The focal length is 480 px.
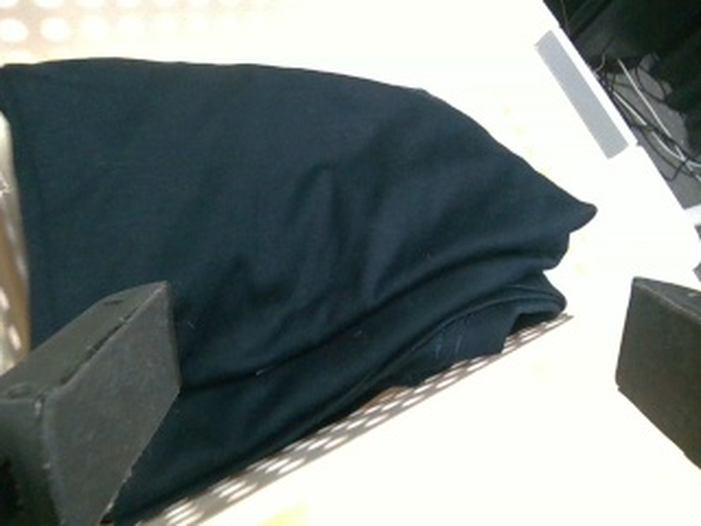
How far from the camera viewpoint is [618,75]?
1766 mm

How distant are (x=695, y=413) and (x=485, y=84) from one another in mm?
268

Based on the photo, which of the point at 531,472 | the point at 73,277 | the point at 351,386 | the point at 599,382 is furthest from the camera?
the point at 599,382

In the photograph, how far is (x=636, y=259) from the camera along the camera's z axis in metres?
0.250

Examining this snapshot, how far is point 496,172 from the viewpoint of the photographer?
21.5cm

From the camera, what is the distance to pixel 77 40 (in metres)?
0.208

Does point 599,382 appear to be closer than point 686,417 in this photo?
No

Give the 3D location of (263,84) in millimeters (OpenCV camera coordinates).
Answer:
(-38, -79, 210)

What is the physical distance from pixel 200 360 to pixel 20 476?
11.6cm

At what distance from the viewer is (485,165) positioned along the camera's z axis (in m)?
0.218

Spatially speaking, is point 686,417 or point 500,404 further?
point 500,404

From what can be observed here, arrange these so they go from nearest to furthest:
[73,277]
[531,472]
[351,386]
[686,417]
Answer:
1. [686,417]
2. [73,277]
3. [351,386]
4. [531,472]

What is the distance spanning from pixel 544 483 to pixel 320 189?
186 mm

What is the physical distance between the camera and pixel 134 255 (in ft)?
0.500

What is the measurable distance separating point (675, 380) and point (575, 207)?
0.476 ft

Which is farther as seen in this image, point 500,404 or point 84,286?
point 500,404

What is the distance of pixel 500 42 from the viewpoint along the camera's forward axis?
0.284 m

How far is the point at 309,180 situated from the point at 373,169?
3.0 centimetres

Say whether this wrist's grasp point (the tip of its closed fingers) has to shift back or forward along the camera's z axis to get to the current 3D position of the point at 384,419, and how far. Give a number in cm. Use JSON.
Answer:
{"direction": "forward", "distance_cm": 3.1}

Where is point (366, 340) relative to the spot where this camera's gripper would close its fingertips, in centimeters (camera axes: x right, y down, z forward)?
(-0.3, 2.0, 6.5)

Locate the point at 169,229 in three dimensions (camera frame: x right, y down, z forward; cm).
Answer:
(-6.1, -1.1, 16.1)

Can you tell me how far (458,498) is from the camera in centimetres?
22.2

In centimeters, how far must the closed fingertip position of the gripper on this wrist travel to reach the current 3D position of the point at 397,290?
7.1

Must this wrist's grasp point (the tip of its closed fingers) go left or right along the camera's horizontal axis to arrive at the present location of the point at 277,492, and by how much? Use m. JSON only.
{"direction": "left", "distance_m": 0.028}

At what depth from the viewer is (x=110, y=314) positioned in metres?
0.073

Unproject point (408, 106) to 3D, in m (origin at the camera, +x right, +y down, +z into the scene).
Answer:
(0.030, -0.080, 0.244)

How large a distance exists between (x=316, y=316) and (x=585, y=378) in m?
0.185
